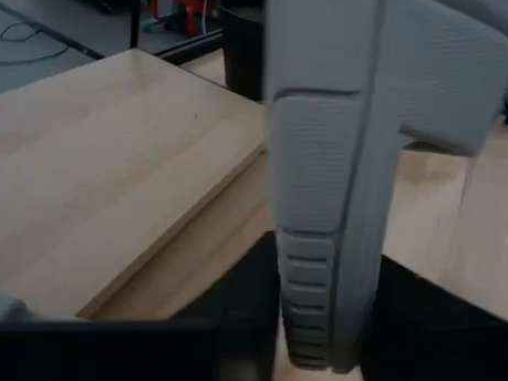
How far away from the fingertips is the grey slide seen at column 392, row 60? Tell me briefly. 6.9 centimeters from the fingertips.
